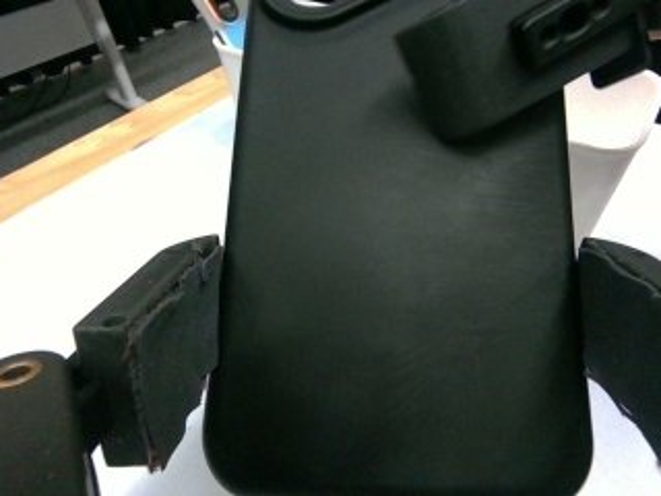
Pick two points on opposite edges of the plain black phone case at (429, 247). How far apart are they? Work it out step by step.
Actual span ≈ 6.8 cm
Endpoints: (227, 246), (572, 248)
Span in the image = √((572 - 227)² + (248 - 246)²) = 345 px
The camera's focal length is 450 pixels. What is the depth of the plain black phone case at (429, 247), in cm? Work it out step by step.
Depth = focal length × actual span / span in the image = 450 × 6.8 / 345 = 8.9 cm
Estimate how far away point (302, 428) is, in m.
0.08
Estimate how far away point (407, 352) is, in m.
0.08
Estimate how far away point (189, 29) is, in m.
2.20
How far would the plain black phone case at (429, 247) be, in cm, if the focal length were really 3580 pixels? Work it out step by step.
Depth = focal length × actual span / span in the image = 3580 × 6.8 / 345 = 70.6 cm
